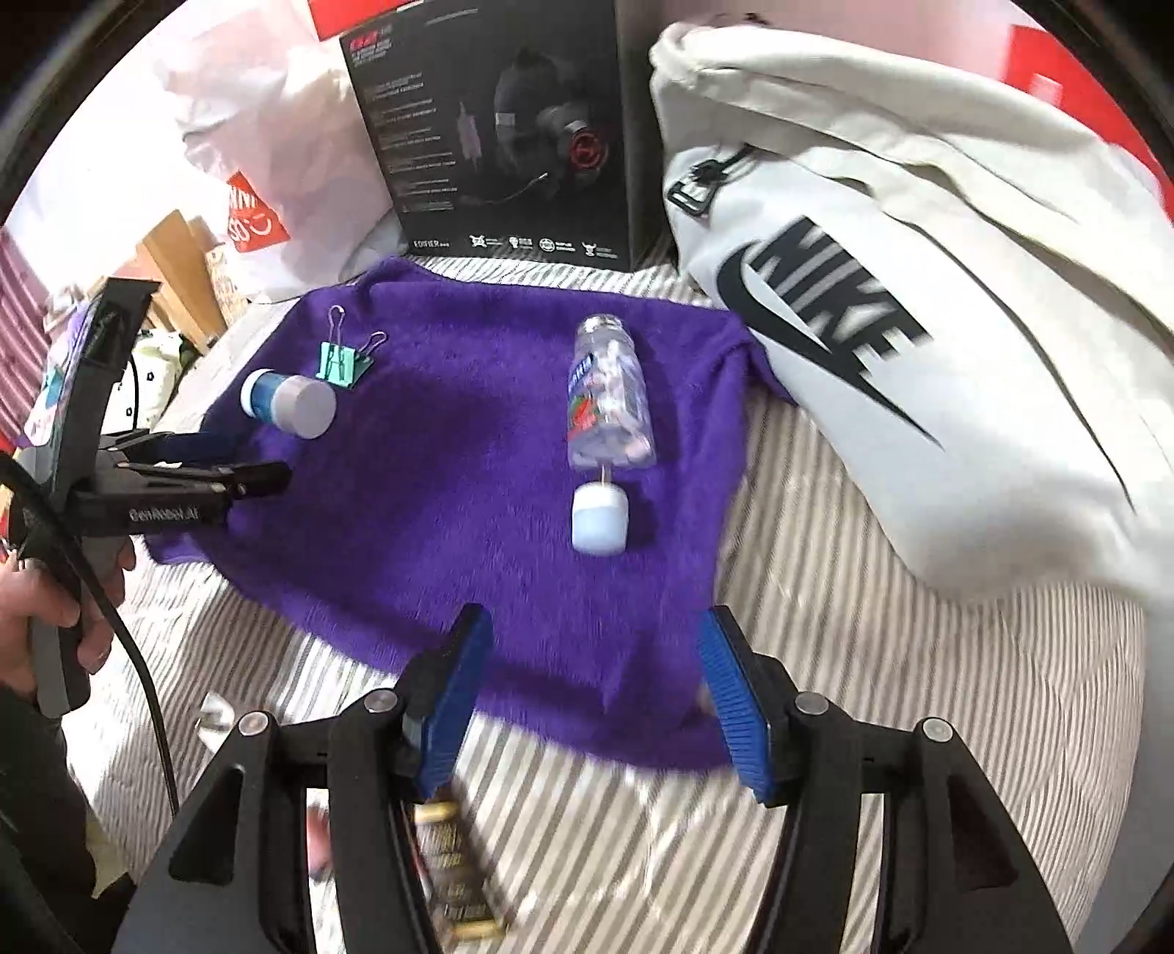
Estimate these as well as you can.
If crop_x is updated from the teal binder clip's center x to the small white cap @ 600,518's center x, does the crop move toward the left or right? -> Right.
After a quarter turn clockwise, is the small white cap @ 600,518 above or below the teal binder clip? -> Below.
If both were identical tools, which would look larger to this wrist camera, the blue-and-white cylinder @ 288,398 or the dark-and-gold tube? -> The dark-and-gold tube.
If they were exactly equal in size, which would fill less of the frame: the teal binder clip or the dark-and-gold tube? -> The teal binder clip.
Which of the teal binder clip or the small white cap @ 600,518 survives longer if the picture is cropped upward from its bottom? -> The teal binder clip.
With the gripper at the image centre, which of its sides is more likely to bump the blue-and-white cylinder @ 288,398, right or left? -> Left.
